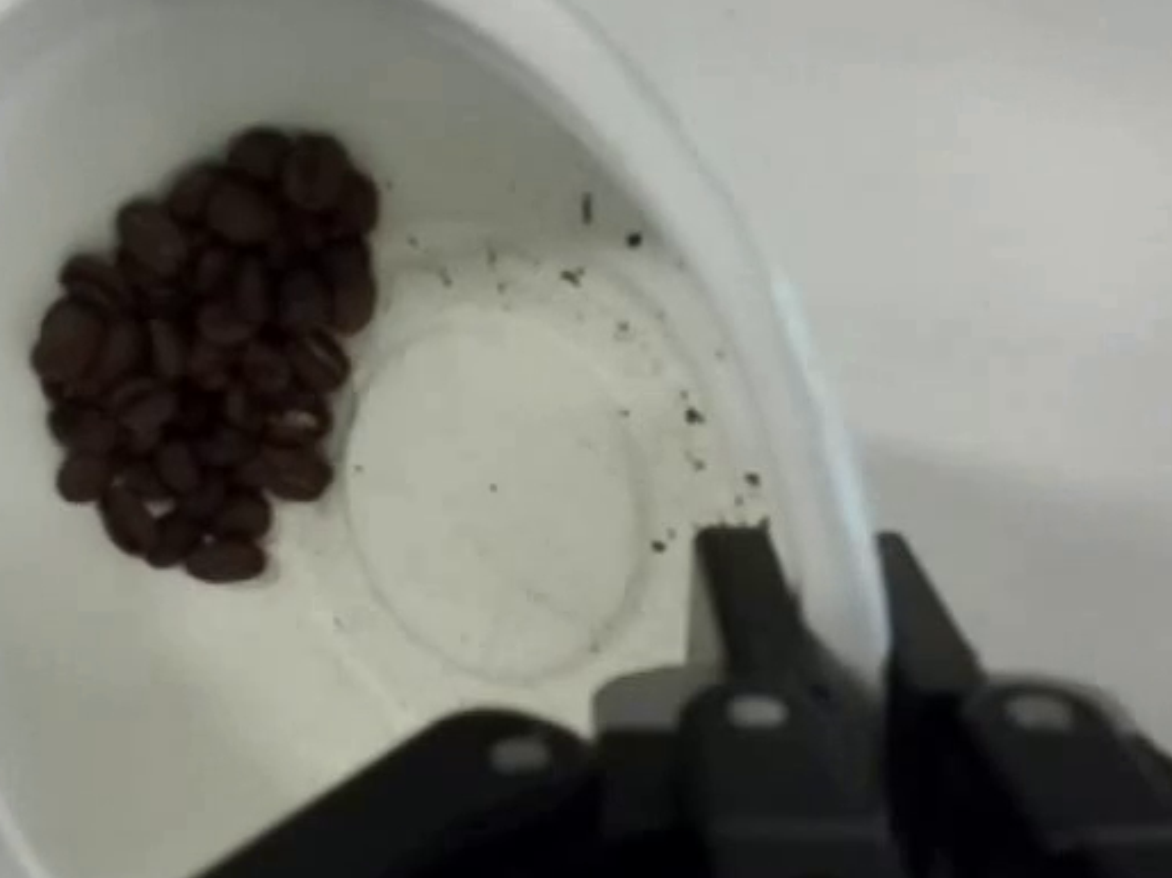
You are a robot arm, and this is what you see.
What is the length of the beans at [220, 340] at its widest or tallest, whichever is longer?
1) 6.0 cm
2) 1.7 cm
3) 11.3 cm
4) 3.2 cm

1) 6.0 cm

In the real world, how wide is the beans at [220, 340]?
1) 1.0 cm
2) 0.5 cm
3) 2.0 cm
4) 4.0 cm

4) 4.0 cm

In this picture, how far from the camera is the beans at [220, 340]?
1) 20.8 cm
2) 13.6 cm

1) 20.8 cm

